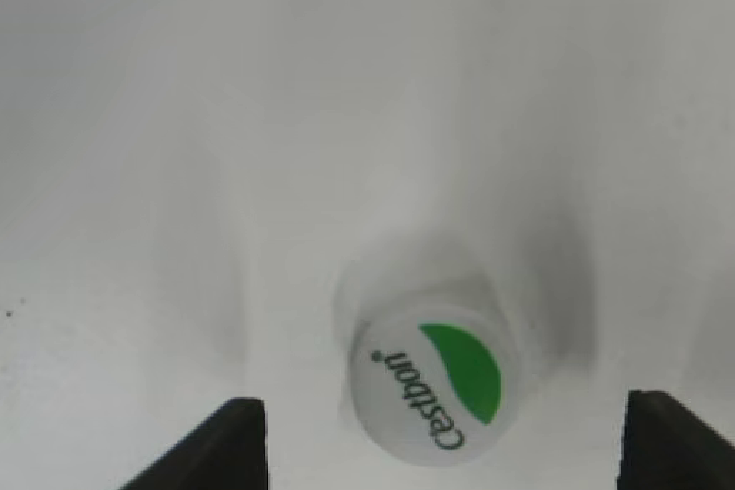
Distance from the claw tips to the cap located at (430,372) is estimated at 0.015 m.
